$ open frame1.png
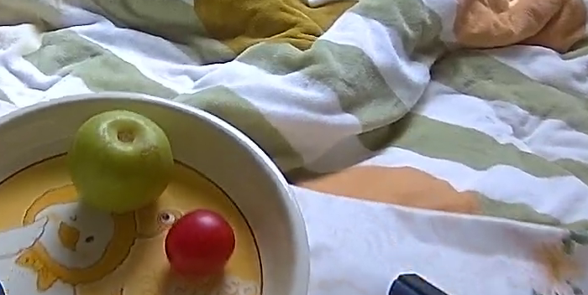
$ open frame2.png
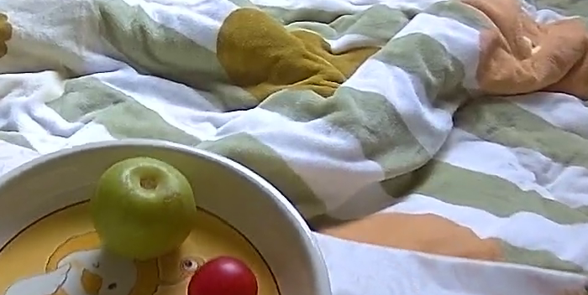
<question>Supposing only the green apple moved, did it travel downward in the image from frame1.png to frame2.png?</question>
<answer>yes</answer>
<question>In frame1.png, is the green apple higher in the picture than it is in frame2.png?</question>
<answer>yes</answer>
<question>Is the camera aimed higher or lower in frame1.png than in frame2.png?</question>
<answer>lower</answer>
